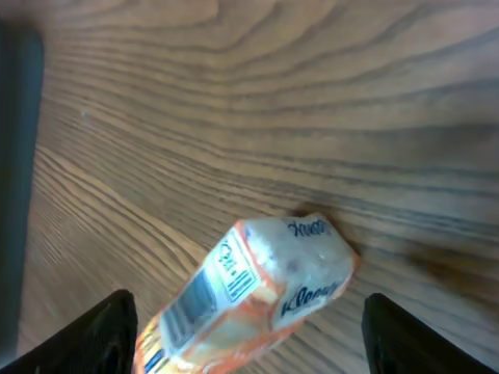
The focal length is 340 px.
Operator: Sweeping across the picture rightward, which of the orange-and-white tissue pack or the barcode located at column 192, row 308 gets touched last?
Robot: the orange-and-white tissue pack
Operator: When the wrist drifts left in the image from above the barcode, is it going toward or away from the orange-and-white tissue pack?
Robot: away from
